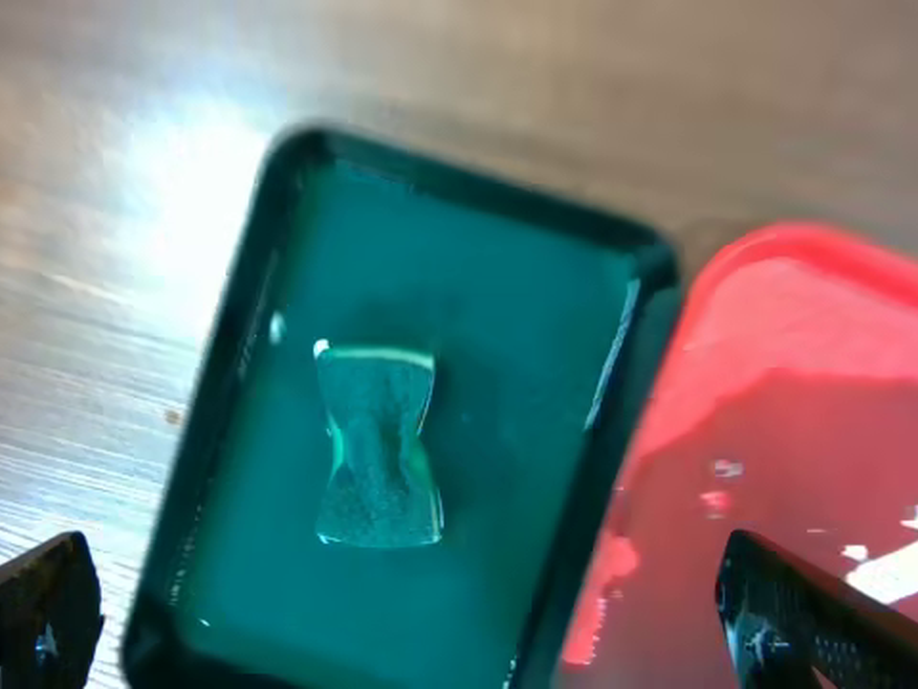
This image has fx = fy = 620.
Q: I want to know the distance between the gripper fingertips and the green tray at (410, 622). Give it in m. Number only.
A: 0.234
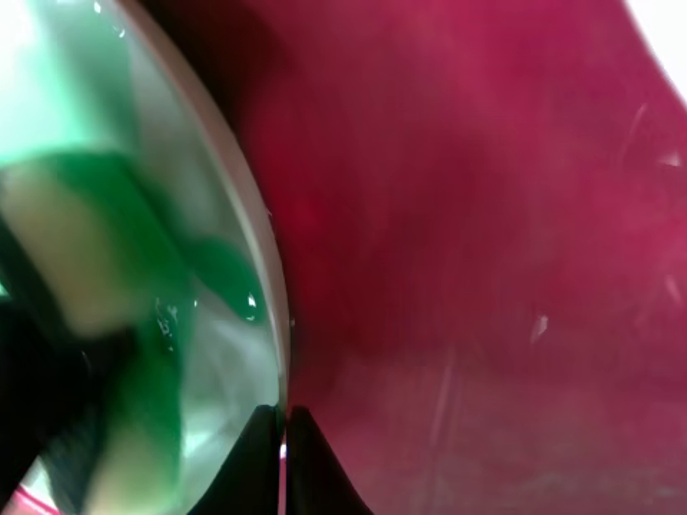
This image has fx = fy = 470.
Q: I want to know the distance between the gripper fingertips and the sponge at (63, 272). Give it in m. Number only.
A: 0.057
